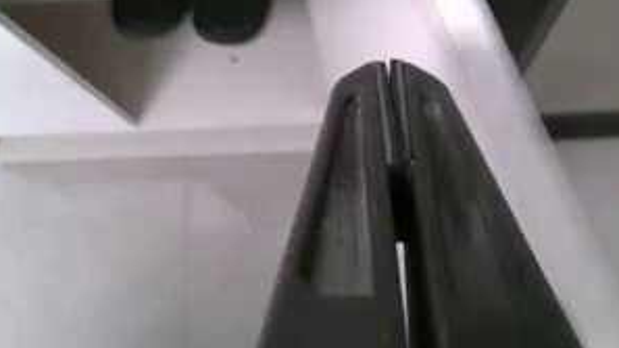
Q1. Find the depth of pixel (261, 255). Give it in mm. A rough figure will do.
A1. Around 1024 mm.

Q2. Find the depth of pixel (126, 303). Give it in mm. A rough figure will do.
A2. Around 1037 mm.

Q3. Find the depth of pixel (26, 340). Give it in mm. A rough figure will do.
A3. Around 1046 mm.

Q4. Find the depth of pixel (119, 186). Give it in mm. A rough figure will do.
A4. Around 1051 mm.

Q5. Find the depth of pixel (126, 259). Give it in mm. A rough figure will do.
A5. Around 1040 mm.

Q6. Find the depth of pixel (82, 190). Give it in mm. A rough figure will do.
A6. Around 1052 mm.

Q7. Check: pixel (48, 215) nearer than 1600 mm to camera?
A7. Yep.

